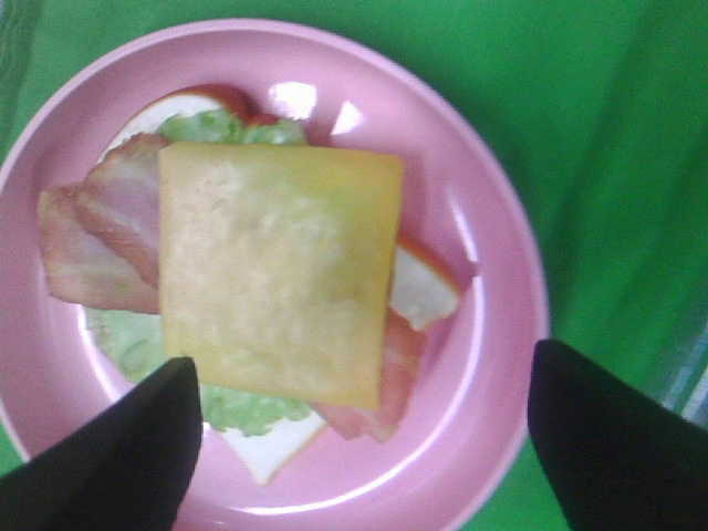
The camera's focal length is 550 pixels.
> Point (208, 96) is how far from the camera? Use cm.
~19.8 cm
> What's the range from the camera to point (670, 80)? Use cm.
~19.4 cm
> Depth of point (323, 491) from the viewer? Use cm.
~23.4 cm
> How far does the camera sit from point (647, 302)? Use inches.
~8.2 in
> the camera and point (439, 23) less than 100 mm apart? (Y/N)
N
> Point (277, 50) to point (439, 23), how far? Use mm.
~60 mm
